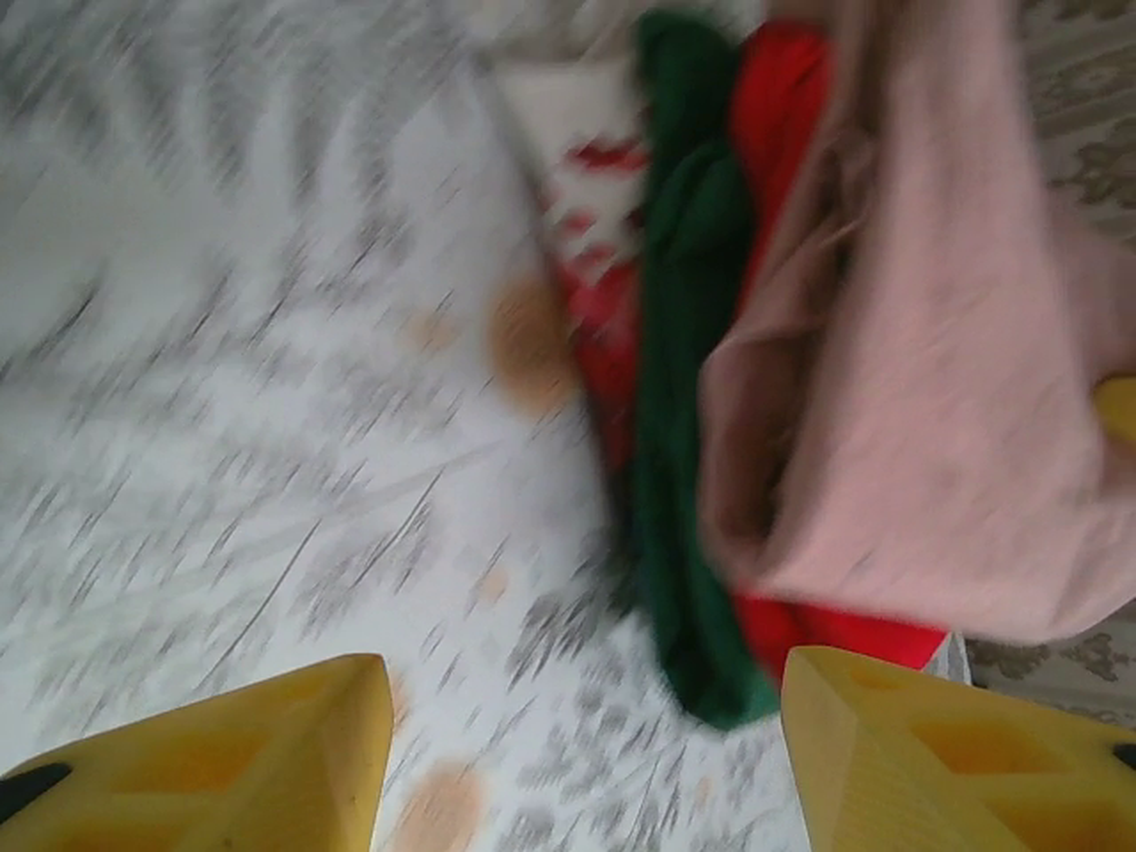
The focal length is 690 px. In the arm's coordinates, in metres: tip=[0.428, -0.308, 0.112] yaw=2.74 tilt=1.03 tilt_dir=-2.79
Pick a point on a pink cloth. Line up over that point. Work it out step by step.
Pink cloth: pixel (955, 492)
Where the gripper would land: (261, 633)
Gap right in the image ≈ 0.142 m
Gap up in the image ≈ 0.032 m
Image right, in the arm's axes = (cos(yaw), sin(yaw)) = (cos(2.74), sin(2.74)) = (-0.920, 0.391)
Image up, in the arm's axes = (-sin(yaw), cos(yaw)) = (-0.391, -0.920)
Move = gap right × image right + gap up × image up = 0.142 × (-0.920, 0.391) + 0.032 × (-0.391, -0.920) = (-0.143, 0.026) m
Target = tip + move = (0.428, -0.308) + (-0.143, 0.026) = (0.285, -0.282) m
Length of the move = √((-0.143)² + 0.026²) = 0.145 m
Already lined up (within 0.02 m)? 0.145 ≥ 0.02, so no
